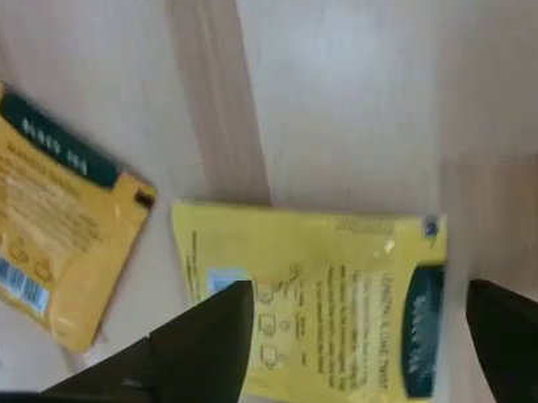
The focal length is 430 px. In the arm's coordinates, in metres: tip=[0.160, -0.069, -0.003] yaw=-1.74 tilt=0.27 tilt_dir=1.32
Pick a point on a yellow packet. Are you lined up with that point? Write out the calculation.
Yellow packet: at (345, 270)
Spot straight below the gripper: (373, 295)
Error right in the picture ≈ -0.008 m
Error up in the picture ≈ 0.007 m
Picture right, in the arm's axes = (cos(yaw), sin(yaw)) = (cos(-1.74), sin(-1.74)) = (-0.168, -0.986)
Picture up, in the arm's axes = (-sin(yaw), cos(yaw)) = (0.986, -0.168)
Move = error right × picture right + error up × picture up = -0.008 × (-0.168, -0.986) + 0.007 × (0.986, -0.168) = (0.008, 0.007) m
New position = tip + move = (0.160, -0.069) + (0.008, 0.007) = (0.168, -0.062) m
Distance to move = √(0.008² + 0.007²) = 0.011 m
Lined up (within 0.02 m)? 0.011 < 0.02, so yes
